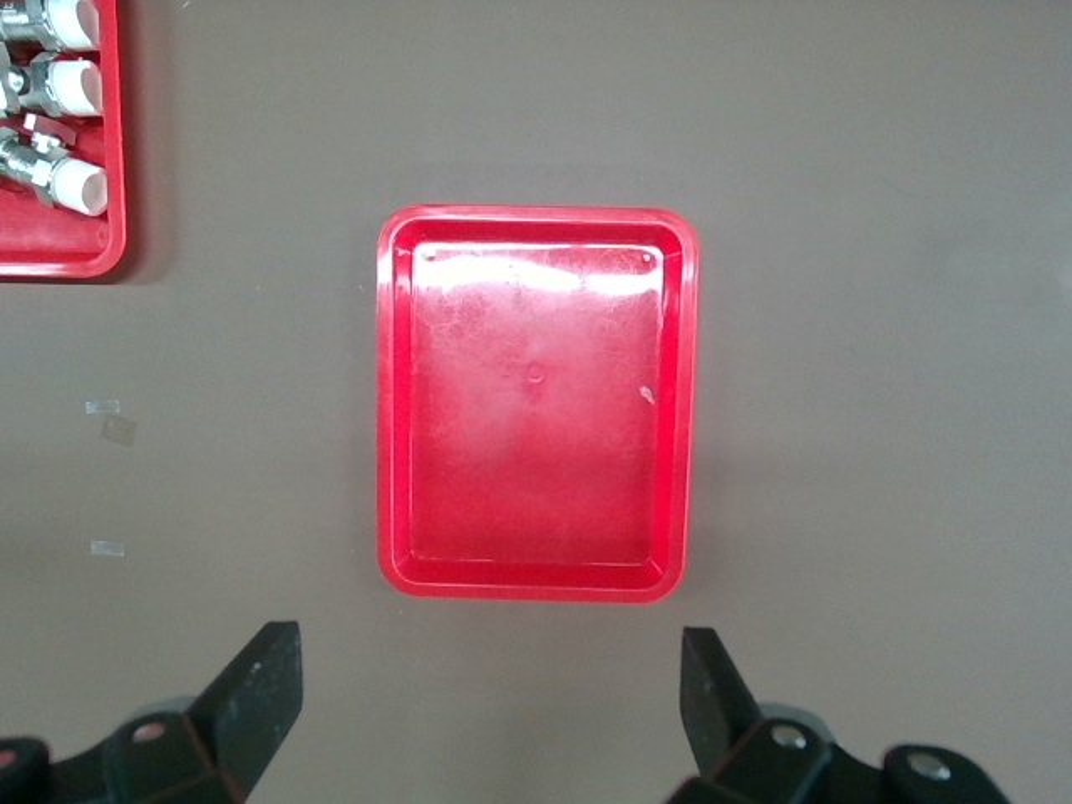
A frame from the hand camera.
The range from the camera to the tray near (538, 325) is 56.7 cm.
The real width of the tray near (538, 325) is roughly 26.4 cm.
